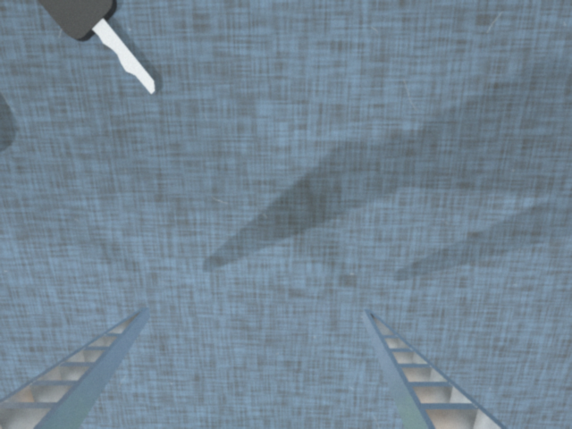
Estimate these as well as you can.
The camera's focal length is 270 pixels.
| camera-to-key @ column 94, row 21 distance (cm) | 11 |
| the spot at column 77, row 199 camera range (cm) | 13 |
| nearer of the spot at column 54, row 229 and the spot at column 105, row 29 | spot at column 105, row 29 |
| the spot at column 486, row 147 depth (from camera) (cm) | 12 |
